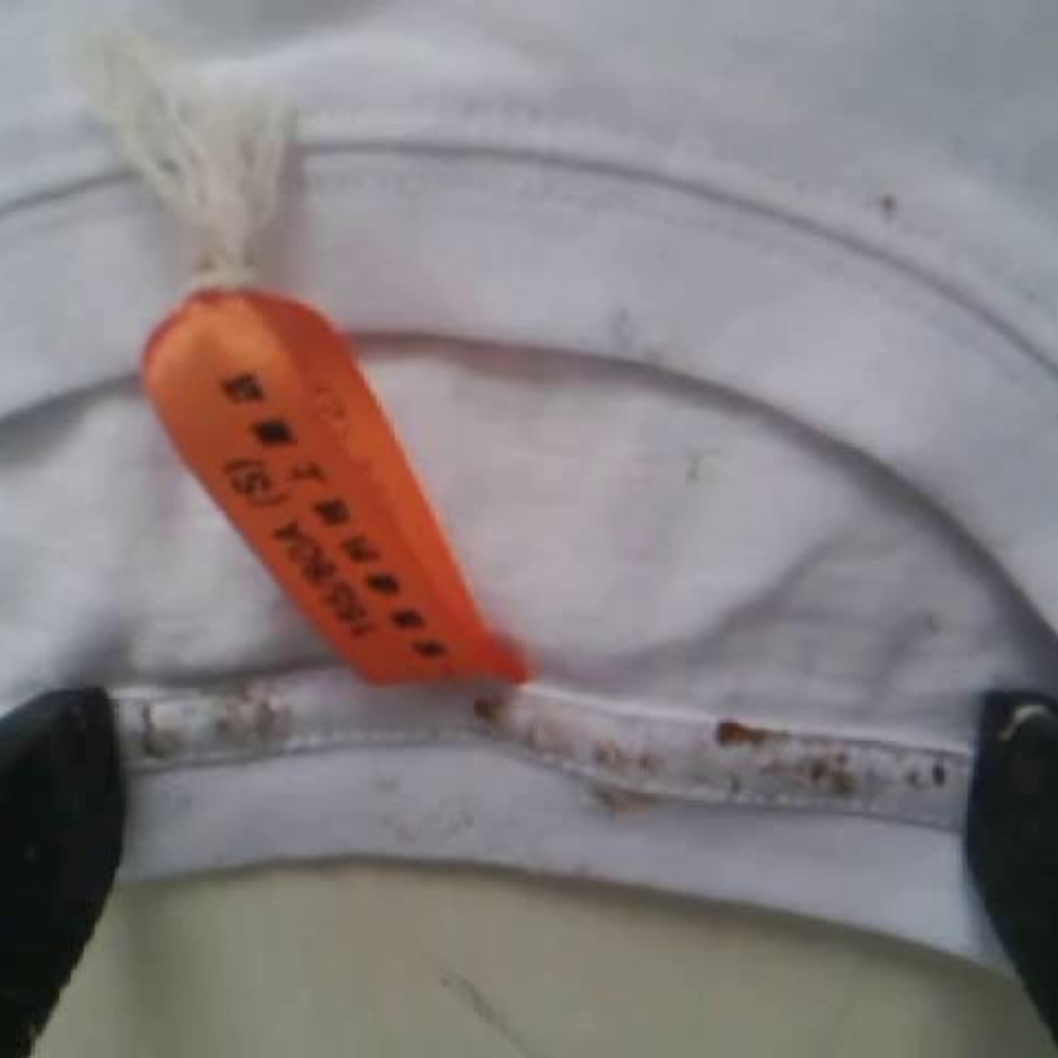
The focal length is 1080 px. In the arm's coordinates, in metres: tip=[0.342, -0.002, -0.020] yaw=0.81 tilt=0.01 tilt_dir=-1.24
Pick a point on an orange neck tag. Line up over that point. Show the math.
Orange neck tag: pixel (327, 497)
Going straight down, the gripper lands at: (555, 769)
Gap right in the picture ≈ -0.021 m
Gap up in the picture ≈ 0.035 m
Picture right, in the arm's axes = (cos(yaw), sin(yaw)) = (cos(0.81), sin(0.81)) = (0.689, 0.724)
Picture up, in the arm's axes = (-sin(yaw), cos(yaw)) = (-0.724, 0.689)
Move = gap right · picture right + gap up · picture up = -0.021 · (0.689, 0.724) + 0.035 · (-0.724, 0.689) = (-0.040, 0.009) m
Goal = tip + move = (0.342, -0.002) + (-0.040, 0.009) = (0.302, 0.007) m
Distance to move = √((-0.040)² + 0.009²) = 0.041 m
Lined up already (within 0.02 m)? 0.041 ≥ 0.02, so no
